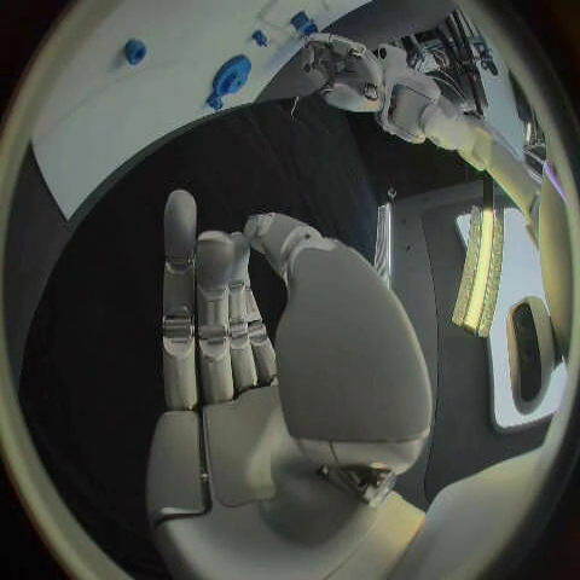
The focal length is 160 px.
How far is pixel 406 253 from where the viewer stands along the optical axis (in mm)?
1656
